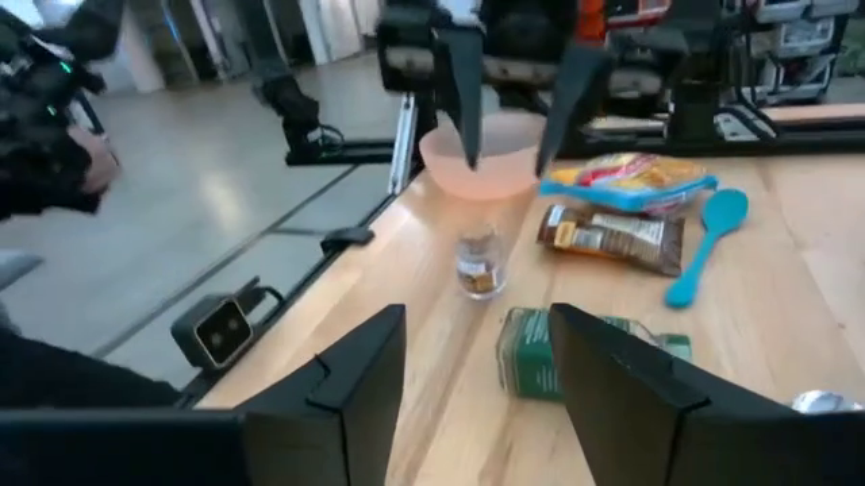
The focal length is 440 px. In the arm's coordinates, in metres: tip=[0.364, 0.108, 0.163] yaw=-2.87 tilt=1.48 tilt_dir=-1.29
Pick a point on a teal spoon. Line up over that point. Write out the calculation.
Teal spoon: at (725, 209)
Spot straight below the gripper: below the picture
Error right in the picture: about 0.244 m
Error up in the picture: about 0.289 m
Picture right, in the arm's axes = (cos(yaw), sin(yaw)) = (cos(-2.87), sin(-2.87)) = (-0.963, -0.268)
Picture up, in the arm's axes = (-sin(yaw), cos(yaw)) = (0.268, -0.963)
Move = error right * picture right + error up * picture up = 0.244 * (-0.963, -0.268) + 0.289 * (0.268, -0.963) = (-0.158, -0.344) m
Goal = tip + move = (0.364, 0.108) + (-0.158, -0.344) = (0.206, -0.236) m
Distance to move = sqrt((-0.158)^2 + (-0.344)^2) = 0.379 m
Lined up before the move (within 0.02 m)? 0.379 >= 0.02, so no
